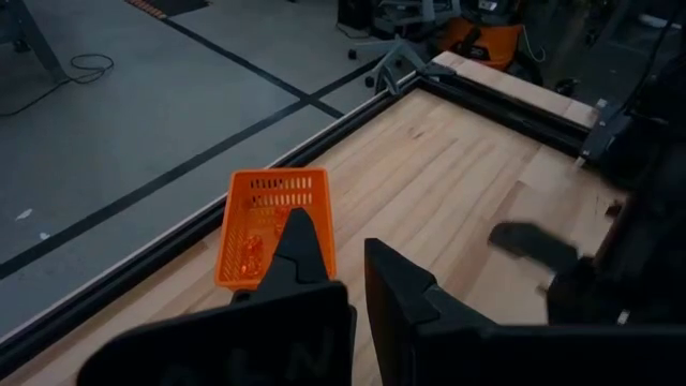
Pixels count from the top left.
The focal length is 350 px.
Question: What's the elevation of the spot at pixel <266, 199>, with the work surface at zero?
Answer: It's 17 mm up.

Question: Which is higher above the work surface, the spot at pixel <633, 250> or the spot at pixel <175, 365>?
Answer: The spot at pixel <175, 365> is higher.

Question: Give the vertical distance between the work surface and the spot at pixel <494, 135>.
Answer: Its height is 0 mm.

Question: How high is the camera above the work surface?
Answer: It's 352 mm up.

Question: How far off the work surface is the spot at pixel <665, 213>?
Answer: It's 203 mm up.

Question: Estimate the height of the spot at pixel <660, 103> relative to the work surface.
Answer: Its height is 132 mm.

